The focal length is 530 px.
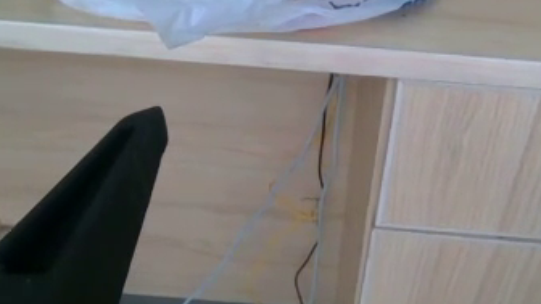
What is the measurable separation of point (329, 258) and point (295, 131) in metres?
0.350

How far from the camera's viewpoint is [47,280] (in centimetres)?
8.3

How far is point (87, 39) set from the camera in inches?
14.56

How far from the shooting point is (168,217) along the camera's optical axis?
119.4 centimetres

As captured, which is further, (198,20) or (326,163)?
(326,163)

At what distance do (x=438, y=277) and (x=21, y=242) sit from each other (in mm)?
454

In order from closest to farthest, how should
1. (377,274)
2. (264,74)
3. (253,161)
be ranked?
(377,274), (264,74), (253,161)

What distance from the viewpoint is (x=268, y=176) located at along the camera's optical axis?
1.057 meters

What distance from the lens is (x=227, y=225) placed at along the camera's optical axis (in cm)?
117.9

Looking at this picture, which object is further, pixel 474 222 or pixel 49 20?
pixel 474 222

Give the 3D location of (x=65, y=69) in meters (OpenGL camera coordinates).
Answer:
(-0.364, 0.146, -0.979)

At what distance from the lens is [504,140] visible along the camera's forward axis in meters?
0.374

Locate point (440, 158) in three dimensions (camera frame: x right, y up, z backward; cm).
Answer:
(13.1, -0.6, -39.3)

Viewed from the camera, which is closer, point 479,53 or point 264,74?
point 479,53

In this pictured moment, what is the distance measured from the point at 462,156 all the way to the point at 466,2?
4.63 inches

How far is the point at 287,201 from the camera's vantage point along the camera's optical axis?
1095 mm

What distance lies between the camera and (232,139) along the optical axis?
101.1 centimetres

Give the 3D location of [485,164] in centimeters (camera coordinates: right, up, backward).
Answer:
(16.7, -1.1, -39.2)

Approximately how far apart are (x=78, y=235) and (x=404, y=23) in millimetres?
311

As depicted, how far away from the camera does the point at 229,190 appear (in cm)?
110.5

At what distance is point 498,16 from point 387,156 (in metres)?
0.132

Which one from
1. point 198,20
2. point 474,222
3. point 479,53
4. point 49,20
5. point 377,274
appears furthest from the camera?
point 377,274
